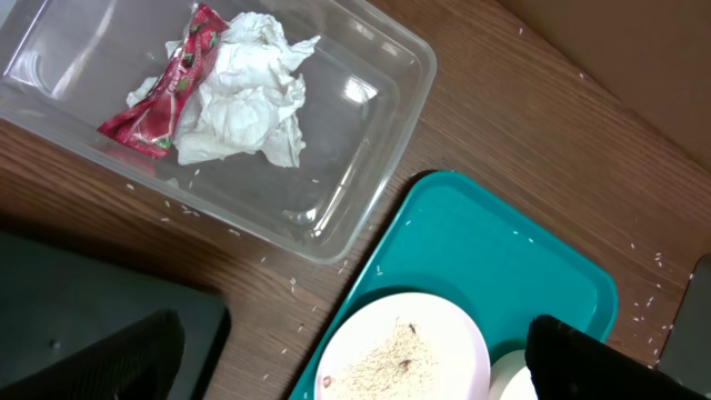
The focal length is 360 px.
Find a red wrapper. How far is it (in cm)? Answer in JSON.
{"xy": [141, 128], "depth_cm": 29.2}
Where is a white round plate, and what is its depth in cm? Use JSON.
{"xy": [448, 329], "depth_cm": 38.4}
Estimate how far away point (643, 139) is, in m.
0.45
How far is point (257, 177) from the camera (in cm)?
34.3
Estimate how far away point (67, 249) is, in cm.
30.9
